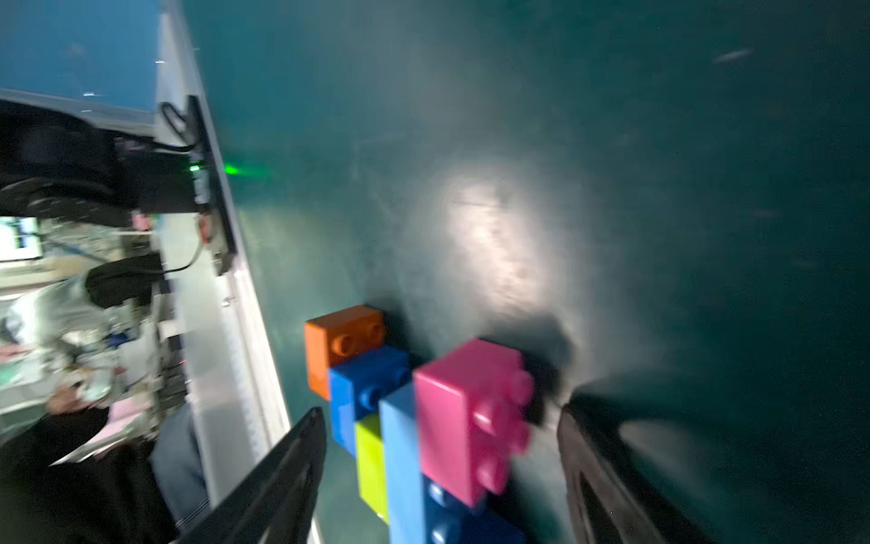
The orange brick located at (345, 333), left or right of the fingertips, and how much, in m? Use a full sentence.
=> The left/right displacement of the orange brick located at (345, 333) relative to the tool tip is 0.039 m to the left.
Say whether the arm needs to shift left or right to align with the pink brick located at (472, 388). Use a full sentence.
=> Measured against the claw, the pink brick located at (472, 388) lies right.
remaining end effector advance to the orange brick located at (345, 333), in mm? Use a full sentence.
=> Measured along the approach axis, the fingertips are short of the orange brick located at (345, 333) by 45 mm.
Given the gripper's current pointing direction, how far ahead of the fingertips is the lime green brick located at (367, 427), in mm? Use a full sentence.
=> Counting only the direction the gripper points, the lime green brick located at (367, 427) is ahead of the jaw tips by 15 mm.
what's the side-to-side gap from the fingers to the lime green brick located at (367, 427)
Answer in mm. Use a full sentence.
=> For the fingers to line up with the lime green brick located at (367, 427), the hand should shift 26 mm to the left.
